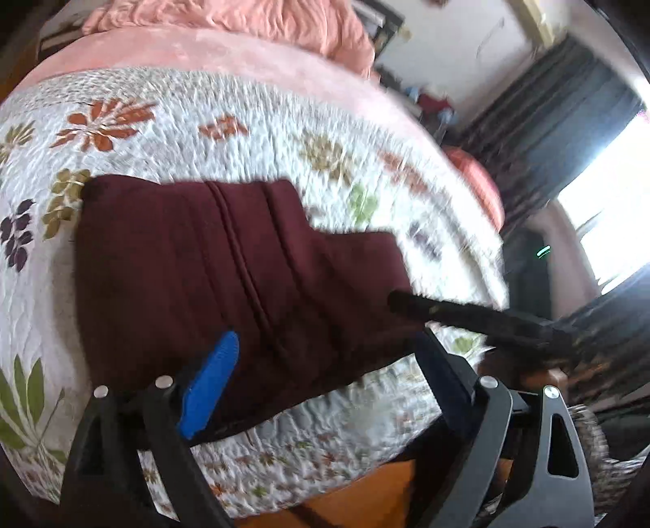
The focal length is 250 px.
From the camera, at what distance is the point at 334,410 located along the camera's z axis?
0.670 ft

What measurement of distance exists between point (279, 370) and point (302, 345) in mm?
27

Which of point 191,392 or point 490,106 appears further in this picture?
point 490,106

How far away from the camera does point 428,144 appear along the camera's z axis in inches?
34.91

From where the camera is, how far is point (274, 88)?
46.3 cm

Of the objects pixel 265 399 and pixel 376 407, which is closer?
pixel 265 399

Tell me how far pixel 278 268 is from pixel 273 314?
3.7 centimetres

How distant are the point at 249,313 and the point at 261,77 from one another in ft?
1.981

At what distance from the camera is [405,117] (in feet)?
3.126

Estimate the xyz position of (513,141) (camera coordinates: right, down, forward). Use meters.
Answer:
(1.936, -1.303, 1.778)

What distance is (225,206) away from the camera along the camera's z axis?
0.600 ft

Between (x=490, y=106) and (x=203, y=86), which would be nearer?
(x=203, y=86)

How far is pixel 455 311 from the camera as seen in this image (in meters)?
0.164

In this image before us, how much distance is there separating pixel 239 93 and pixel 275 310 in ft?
1.446

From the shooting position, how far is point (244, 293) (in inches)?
6.93

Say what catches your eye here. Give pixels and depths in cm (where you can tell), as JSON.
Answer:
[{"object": "floral quilt", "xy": [202, 109], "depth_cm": 30.7}, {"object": "bright window", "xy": [609, 211]}]

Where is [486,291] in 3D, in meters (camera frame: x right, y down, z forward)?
(0.357, 0.055, 0.473)

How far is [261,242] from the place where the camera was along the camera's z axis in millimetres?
193
